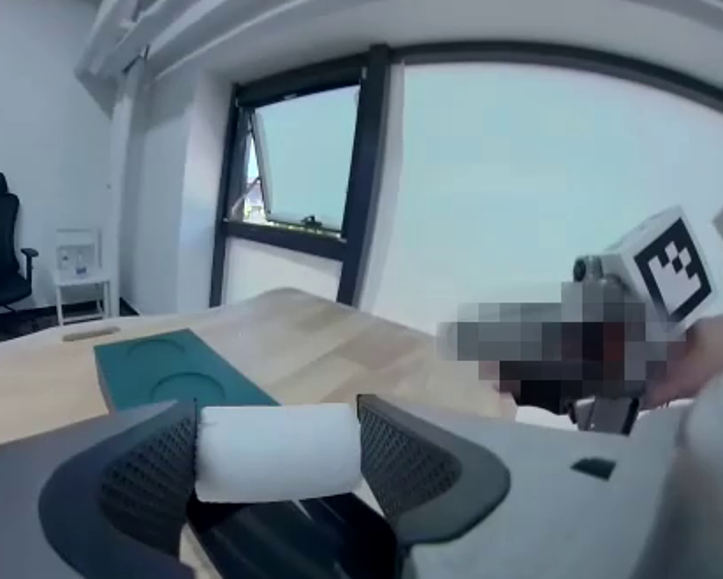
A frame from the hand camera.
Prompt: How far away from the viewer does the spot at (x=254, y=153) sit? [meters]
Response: Roughly 1.502 m.

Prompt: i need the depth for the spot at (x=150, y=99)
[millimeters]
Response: Roughly 1263 mm.

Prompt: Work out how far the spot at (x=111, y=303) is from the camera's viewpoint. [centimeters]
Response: Roughly 138.5 cm.

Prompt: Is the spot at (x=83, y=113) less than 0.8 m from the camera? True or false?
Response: False.

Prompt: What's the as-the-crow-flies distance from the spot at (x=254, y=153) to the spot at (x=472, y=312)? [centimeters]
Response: Roughly 154.1 cm.

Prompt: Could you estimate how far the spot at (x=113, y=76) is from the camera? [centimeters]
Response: Roughly 106.3 cm.

